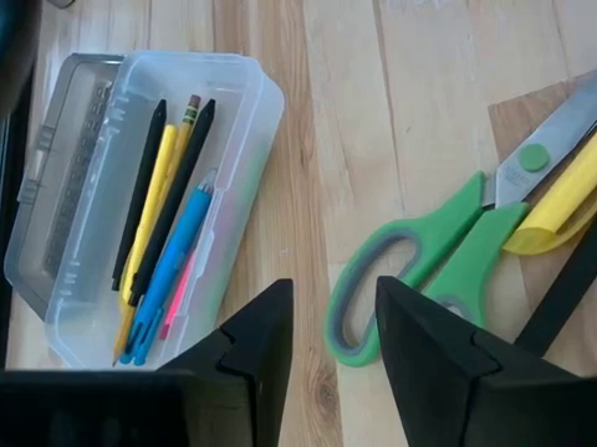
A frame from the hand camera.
After a vertical cut through the gripper's center, which piece, right or left, should I keep to get rid of the green-handled scissors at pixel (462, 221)? Left.
If you were aiming the camera, would you swing it right or left to put the green-handled scissors dead centre? Right.
